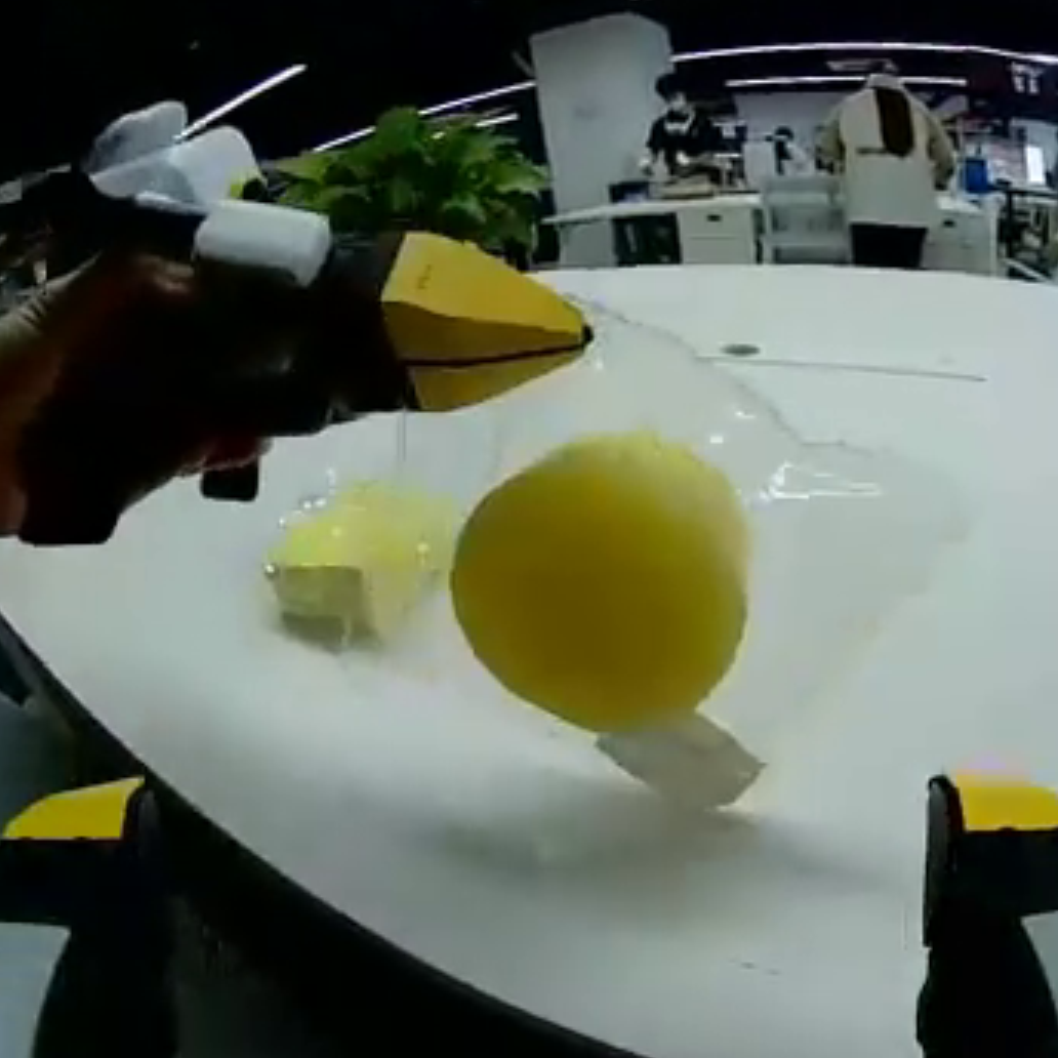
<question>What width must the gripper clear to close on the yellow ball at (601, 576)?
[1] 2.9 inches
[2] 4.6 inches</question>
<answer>[1]</answer>
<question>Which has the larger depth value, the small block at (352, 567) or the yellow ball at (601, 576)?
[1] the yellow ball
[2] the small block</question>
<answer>[2]</answer>
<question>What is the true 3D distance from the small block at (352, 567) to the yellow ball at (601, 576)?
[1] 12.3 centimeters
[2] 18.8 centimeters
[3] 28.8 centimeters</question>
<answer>[2]</answer>
